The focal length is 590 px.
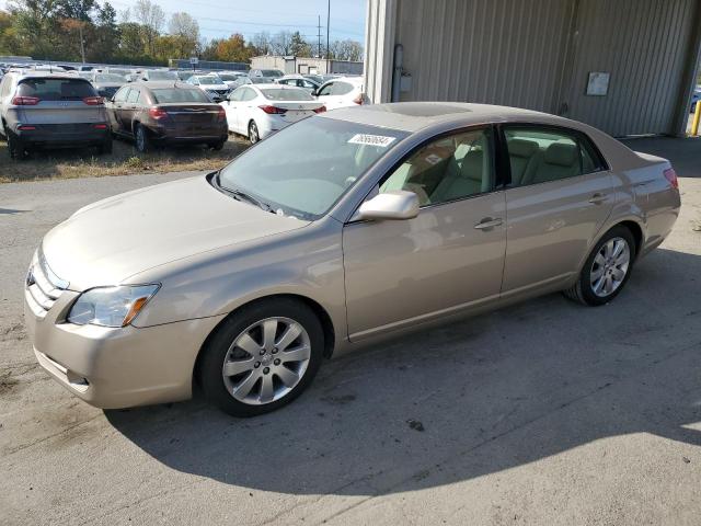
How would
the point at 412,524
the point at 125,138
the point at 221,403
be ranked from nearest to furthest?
1. the point at 412,524
2. the point at 221,403
3. the point at 125,138

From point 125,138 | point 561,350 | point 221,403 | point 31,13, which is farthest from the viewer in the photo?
point 31,13

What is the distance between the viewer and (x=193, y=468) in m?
2.82

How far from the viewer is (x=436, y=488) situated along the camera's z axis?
2.72 meters

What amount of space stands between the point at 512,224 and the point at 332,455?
1919mm

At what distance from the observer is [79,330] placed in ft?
9.03

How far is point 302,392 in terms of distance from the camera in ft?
11.1

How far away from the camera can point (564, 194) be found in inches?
165

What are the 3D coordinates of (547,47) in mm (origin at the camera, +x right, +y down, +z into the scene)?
(4510, -4937, 13469)

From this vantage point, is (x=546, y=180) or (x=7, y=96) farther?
(x=7, y=96)

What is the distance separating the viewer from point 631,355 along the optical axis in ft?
13.2

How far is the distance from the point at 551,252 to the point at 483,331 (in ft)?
2.45

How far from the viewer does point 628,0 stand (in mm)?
14305

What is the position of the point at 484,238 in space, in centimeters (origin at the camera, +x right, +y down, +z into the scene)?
(86, -16, 374)

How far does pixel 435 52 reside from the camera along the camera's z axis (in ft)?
37.5

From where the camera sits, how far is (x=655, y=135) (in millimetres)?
16625

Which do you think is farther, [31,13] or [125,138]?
[31,13]

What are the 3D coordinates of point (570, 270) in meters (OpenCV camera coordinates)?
(1.65, 0.05, 4.41)

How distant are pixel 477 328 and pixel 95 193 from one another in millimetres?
6366

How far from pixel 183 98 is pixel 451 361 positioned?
9792 mm

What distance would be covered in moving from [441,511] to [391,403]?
852mm

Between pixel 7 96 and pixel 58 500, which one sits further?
pixel 7 96

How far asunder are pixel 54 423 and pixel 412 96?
9.59 meters
